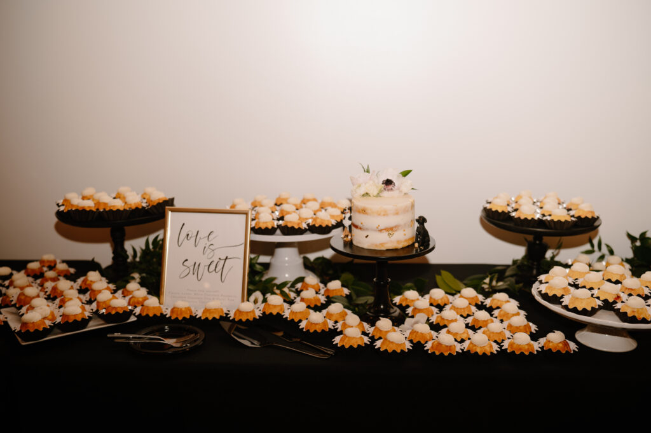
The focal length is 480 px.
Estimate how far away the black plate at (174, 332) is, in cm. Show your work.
Opposite edges: (128, 343), (204, 339)
True span ~ 18.1 cm
Apparent span = sqrt((204 - 128)**2 + (343 - 339)**2) = 76 px
Depth = focal length * true span / apparent span = 480 * 18.1 / 76 = 114.3 cm
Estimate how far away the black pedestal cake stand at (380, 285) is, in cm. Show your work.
Opposite edges: (330, 247), (435, 247)
True span ~ 27.4 cm
Apparent span = 435 - 330 = 105 px
Depth = focal length * true span / apparent span = 480 * 27.4 / 105 = 125.3 cm
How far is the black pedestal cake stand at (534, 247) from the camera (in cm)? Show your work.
Opposite edges: (481, 214), (601, 224)
True span ~ 36.3 cm
Apparent span = sqrt((601 - 481)**2 + (224 - 214)**2) = 120 px
Depth = focal length * true span / apparent span = 480 * 36.3 / 120 = 145.2 cm
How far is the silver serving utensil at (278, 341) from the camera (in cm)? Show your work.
Opposite edges: (224, 330), (334, 353)
True span ~ 26.7 cm
Apparent span = sqrt((334 - 224)**2 + (353 - 330)**2) = 112 px
Depth = focal length * true span / apparent span = 480 * 26.7 / 112 = 114.4 cm
